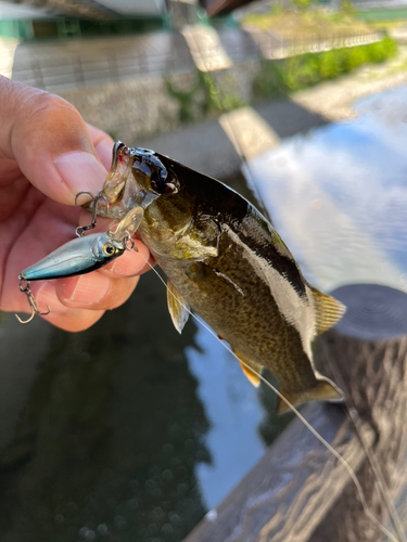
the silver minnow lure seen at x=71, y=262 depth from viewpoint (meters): 0.15
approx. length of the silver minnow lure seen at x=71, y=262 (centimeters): 4
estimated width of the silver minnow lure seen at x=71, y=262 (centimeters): 1
